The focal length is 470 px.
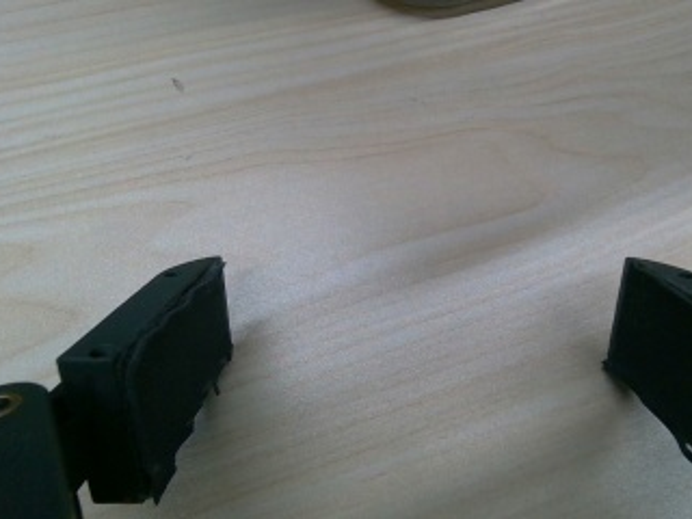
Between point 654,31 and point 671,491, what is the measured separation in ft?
0.451

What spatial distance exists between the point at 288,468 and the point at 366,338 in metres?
0.030

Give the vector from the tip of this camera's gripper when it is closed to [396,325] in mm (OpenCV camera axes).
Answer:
(-7, 8, -9)

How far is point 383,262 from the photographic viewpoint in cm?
11.0

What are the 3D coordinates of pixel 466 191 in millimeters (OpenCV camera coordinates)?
(31, -17, 118)

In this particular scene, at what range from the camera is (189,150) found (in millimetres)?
130

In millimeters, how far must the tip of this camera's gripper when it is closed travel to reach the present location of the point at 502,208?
29

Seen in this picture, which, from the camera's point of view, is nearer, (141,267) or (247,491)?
(247,491)

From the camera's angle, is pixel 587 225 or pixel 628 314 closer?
pixel 628 314

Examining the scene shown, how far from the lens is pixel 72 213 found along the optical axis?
12.2 centimetres

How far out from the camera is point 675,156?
0.120m

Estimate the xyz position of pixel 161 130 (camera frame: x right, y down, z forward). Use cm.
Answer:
(-5.1, -3.6, 13.4)

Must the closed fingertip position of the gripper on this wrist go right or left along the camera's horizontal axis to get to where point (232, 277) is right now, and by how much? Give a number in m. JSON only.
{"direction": "left", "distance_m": 0.044}

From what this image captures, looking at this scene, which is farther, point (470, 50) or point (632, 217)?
point (470, 50)

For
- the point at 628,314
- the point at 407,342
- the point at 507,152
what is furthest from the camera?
the point at 507,152

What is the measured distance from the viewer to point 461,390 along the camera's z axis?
9.5cm

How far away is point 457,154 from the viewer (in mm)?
124

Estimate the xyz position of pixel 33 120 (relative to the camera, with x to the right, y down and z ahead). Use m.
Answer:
(-0.089, -0.040, 0.139)

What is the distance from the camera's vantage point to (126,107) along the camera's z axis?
13.9 centimetres

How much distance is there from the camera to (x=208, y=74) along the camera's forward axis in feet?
0.472

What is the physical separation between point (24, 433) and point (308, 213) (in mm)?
75

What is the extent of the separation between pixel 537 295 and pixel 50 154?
13.2 centimetres

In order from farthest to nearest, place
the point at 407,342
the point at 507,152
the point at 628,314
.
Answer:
the point at 507,152 → the point at 407,342 → the point at 628,314

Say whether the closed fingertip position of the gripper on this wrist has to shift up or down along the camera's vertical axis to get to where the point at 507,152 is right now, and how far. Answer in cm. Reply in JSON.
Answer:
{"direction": "up", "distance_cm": 3.5}

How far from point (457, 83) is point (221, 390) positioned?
10.6 centimetres

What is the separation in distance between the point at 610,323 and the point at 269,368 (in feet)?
0.246

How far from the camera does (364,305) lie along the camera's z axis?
0.105m
